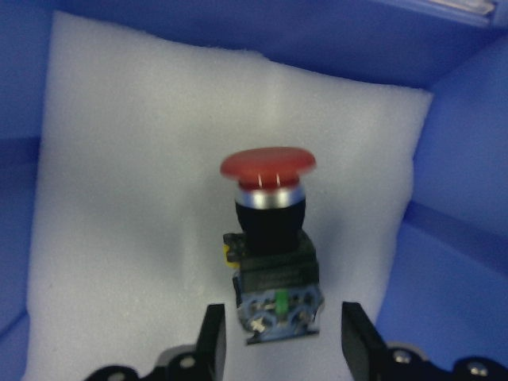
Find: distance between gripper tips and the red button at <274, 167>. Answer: Roughly 68mm.
